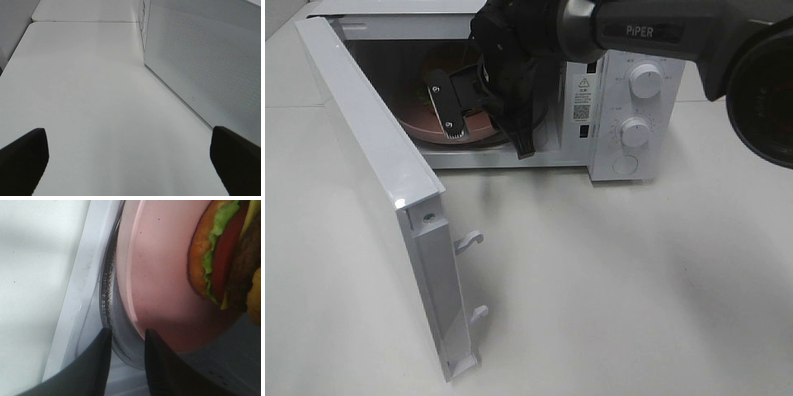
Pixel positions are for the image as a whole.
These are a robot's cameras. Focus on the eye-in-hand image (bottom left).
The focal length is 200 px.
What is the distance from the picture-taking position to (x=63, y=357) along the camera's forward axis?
162 mm

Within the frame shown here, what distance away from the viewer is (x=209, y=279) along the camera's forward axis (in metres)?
0.17

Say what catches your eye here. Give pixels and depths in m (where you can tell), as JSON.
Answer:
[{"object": "glass turntable", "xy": [108, 298]}, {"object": "round pink plate", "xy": [163, 281], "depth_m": 0.176}, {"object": "burger", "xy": [222, 262], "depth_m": 0.150}]

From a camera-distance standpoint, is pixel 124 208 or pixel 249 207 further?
pixel 249 207

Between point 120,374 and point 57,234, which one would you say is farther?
point 120,374

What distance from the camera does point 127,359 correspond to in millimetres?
195

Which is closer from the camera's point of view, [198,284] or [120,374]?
[198,284]

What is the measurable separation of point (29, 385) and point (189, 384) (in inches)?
7.70

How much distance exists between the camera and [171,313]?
0.20m

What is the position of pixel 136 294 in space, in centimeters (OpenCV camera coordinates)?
(0.4, 0.3, 16.0)

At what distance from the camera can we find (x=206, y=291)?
179 mm

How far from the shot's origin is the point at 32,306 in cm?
17.9

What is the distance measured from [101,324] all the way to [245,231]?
0.13 meters

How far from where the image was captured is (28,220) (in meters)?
0.15

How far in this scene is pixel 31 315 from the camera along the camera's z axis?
0.597 feet

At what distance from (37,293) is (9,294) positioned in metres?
0.02

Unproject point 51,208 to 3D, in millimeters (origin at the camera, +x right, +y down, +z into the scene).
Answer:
(-61, -64, 160)

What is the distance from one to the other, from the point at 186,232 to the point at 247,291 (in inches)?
2.58
